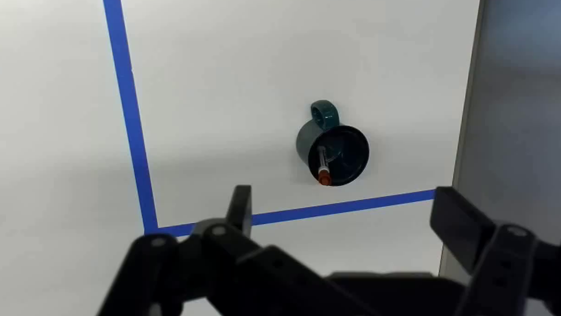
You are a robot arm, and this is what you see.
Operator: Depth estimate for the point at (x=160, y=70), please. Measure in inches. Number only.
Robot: 20.4
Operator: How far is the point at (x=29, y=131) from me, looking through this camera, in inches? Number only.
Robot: 19.9
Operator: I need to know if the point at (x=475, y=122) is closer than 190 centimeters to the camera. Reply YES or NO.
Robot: YES
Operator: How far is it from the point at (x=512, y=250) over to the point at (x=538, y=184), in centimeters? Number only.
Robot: 113.5
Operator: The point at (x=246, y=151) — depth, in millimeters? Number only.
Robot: 596
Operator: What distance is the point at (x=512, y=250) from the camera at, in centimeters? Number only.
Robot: 10.1
